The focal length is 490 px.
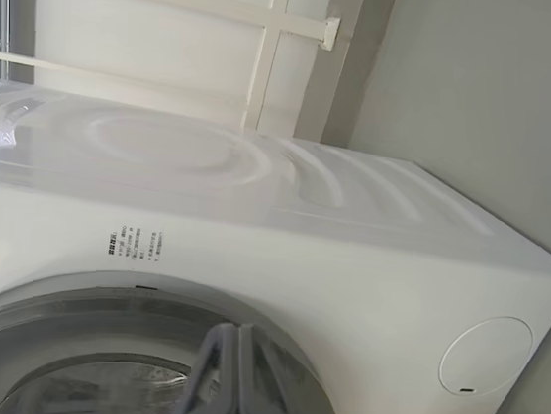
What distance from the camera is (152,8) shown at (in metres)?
1.09

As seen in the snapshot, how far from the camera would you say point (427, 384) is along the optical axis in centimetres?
53.7

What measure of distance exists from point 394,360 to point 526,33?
1.591ft

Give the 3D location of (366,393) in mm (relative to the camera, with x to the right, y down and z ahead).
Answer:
(99, 202, 518)

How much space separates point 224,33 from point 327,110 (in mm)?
297

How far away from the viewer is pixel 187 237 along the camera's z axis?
0.41 metres

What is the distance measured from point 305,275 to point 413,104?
61.1 cm

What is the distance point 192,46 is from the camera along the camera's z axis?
1142 millimetres

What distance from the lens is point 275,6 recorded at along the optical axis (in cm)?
111.6

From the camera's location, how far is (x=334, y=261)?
0.45 m

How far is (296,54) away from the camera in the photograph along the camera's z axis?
3.979ft

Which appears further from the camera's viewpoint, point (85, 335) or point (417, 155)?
point (417, 155)

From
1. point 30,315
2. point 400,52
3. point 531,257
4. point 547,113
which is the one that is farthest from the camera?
point 400,52

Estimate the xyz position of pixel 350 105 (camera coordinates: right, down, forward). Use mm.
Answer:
(169, -228, 1162)

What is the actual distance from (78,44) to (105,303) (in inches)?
35.18

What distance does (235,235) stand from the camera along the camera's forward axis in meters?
0.42

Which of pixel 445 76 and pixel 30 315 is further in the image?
pixel 445 76

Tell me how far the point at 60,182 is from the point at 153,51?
812 mm

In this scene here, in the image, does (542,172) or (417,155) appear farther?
(417,155)

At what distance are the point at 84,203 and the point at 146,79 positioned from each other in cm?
82.3

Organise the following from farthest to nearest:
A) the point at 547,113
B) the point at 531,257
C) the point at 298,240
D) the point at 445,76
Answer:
1. the point at 445,76
2. the point at 547,113
3. the point at 531,257
4. the point at 298,240

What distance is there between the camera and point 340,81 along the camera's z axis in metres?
1.14

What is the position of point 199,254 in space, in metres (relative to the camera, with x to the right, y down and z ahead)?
(-0.067, 0.042, 0.422)
